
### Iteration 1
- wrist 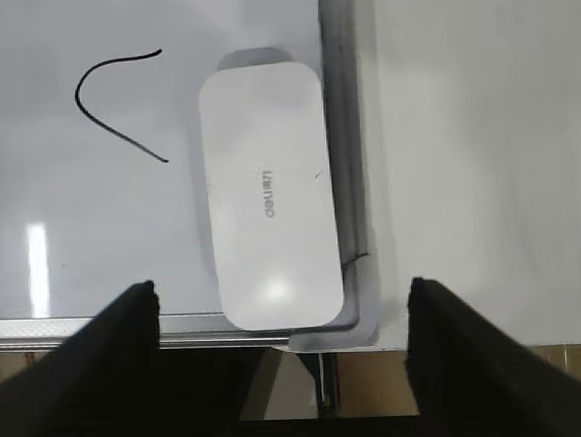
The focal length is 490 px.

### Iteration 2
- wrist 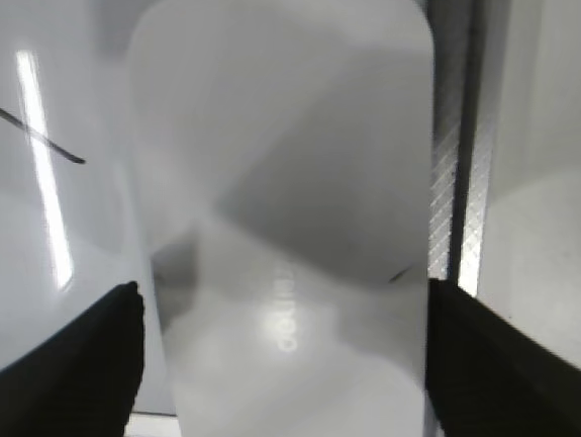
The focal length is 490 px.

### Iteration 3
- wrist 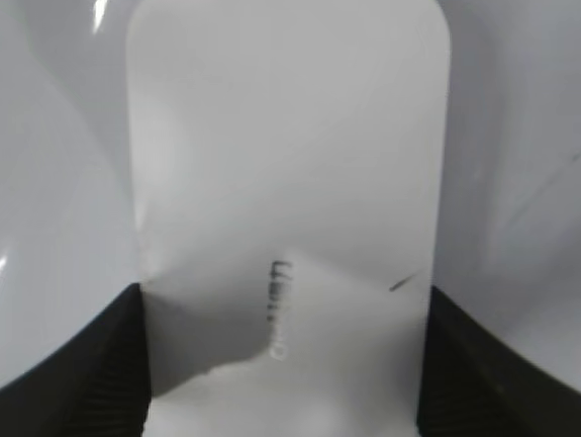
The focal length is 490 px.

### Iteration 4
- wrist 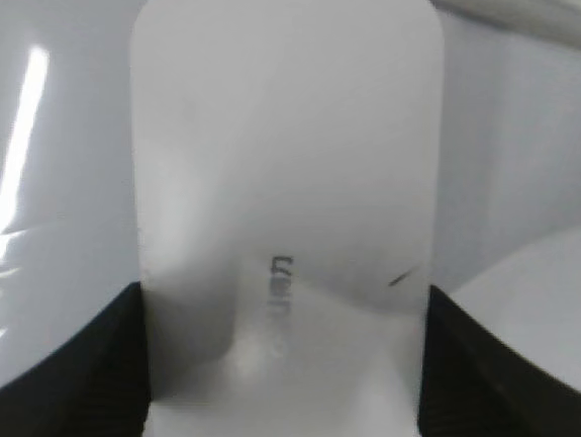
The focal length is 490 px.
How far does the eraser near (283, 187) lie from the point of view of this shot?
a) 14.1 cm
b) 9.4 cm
b)
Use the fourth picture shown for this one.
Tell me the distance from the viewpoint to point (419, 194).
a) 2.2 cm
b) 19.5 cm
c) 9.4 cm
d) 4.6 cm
c)
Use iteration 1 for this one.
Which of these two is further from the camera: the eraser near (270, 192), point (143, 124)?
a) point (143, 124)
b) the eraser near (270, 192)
a)
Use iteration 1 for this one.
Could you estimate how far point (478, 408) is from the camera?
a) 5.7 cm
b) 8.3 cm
b)
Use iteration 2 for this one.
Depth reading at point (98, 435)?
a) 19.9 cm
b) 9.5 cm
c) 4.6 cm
b)
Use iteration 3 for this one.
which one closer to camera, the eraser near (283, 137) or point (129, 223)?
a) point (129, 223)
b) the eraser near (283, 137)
b)
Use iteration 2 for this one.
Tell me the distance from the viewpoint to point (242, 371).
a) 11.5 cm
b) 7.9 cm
a)
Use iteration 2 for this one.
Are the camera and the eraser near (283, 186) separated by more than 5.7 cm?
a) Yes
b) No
a)
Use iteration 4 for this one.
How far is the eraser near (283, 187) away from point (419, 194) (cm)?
2.6 cm
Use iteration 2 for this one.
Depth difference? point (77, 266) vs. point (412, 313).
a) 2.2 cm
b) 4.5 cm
b)
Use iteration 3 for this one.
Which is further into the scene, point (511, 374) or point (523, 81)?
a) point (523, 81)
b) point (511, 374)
a)
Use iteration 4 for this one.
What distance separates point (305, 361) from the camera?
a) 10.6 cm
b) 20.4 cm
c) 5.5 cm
a)
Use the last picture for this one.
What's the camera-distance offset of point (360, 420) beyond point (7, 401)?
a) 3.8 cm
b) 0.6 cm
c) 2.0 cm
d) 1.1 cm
a)
